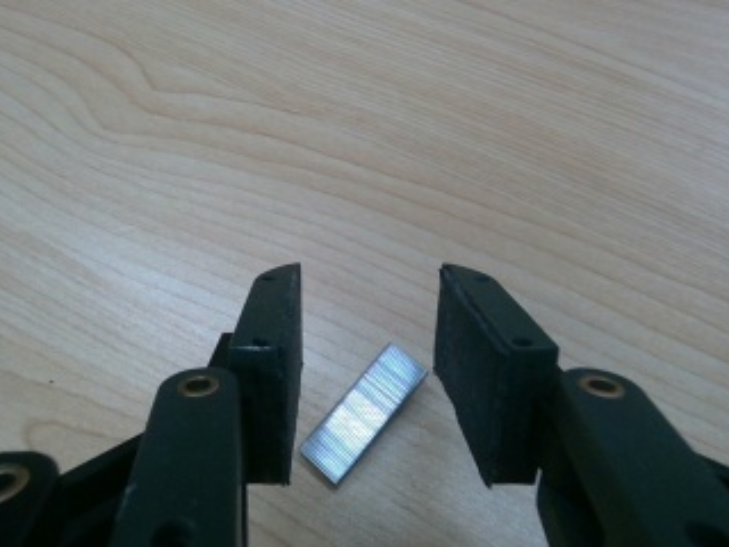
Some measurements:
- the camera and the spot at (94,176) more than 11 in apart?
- No
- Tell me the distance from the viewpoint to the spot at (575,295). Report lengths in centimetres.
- About 14.5 cm.
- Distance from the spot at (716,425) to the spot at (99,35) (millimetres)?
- roughly 250 mm
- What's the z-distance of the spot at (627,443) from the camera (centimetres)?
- I'd say 5.8 cm.
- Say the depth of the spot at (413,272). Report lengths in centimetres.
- It's 14.7 cm away.
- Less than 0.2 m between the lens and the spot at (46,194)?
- Yes
